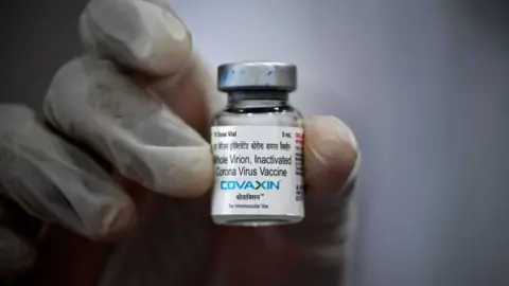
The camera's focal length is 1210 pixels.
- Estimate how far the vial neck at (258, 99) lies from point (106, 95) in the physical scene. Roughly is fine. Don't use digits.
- forty-one millimetres
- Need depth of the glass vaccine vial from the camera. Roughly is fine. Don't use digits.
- three hundred eleven millimetres
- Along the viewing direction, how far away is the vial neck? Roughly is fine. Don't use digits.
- three hundred eighteen millimetres
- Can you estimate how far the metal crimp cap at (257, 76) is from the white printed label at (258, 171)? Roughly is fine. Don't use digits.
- twenty-five millimetres
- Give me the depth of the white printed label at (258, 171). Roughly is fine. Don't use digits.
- three hundred nine millimetres
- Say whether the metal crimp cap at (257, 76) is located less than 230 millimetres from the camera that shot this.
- no
